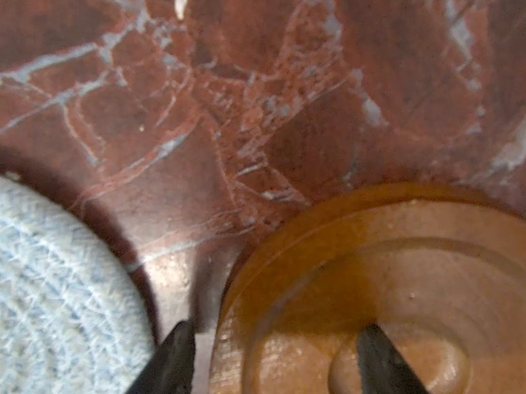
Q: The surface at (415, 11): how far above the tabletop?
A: about 0.0 cm
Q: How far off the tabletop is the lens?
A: about 8.1 cm
